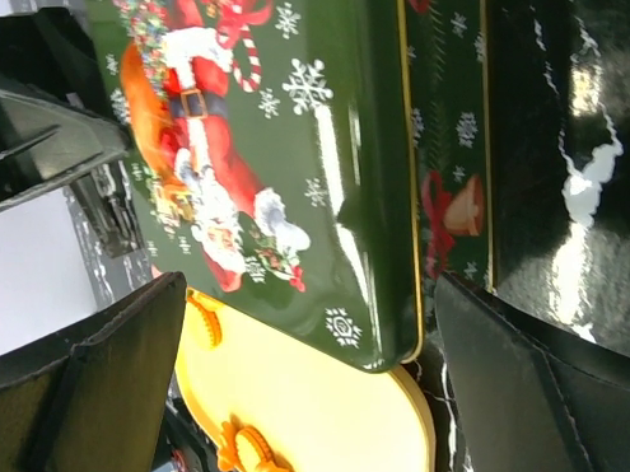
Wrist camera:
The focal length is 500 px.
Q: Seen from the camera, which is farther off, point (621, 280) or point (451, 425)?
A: The farther one is point (451, 425).
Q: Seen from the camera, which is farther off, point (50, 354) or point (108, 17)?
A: The farther one is point (108, 17).
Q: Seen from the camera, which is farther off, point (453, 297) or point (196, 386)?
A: The farther one is point (196, 386).
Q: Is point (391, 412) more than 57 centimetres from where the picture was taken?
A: no
